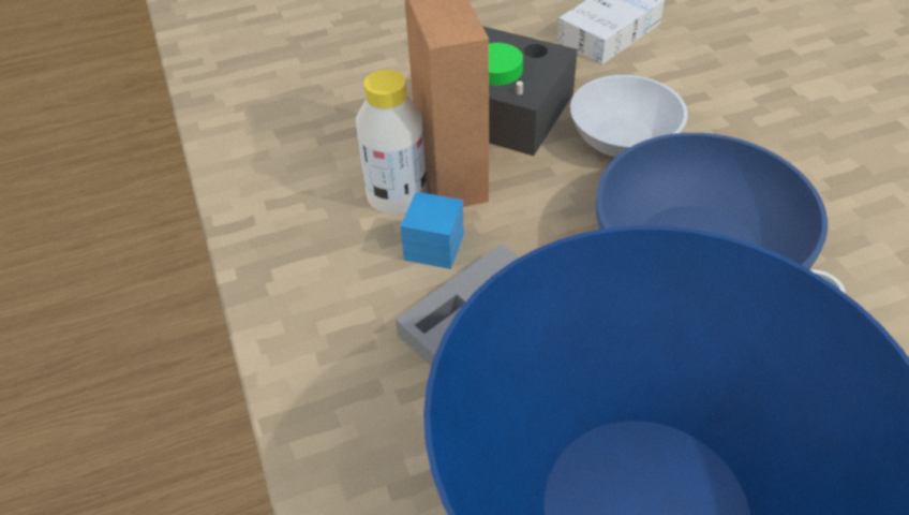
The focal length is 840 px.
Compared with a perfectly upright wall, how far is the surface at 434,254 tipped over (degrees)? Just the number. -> 0
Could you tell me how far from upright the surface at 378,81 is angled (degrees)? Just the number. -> 90
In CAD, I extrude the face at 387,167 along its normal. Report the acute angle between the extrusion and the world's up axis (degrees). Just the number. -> 90
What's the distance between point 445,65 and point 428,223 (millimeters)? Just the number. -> 114
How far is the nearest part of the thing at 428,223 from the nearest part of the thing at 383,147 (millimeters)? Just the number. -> 19
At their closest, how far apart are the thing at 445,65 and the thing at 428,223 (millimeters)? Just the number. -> 18
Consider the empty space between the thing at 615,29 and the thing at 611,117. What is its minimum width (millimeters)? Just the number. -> 62
